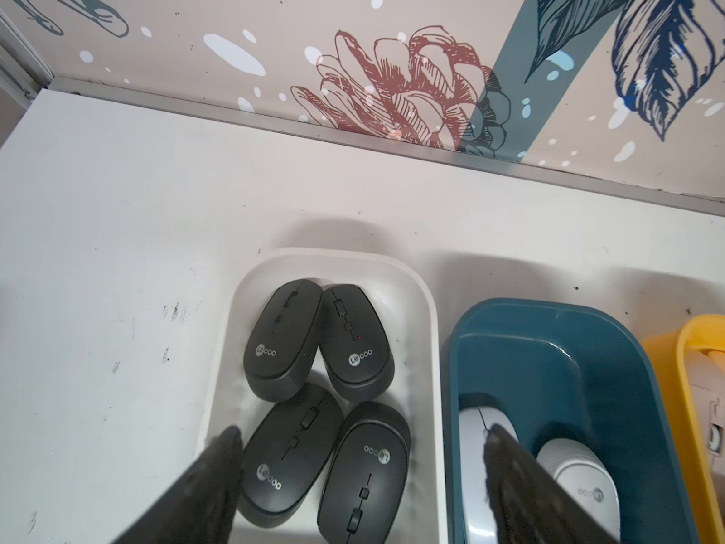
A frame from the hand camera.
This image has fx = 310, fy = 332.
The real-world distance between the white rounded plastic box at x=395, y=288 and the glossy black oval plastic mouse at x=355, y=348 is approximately 2.4 inches.
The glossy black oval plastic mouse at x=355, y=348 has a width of 2.2 inches.
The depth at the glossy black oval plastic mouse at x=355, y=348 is 10.1 inches.
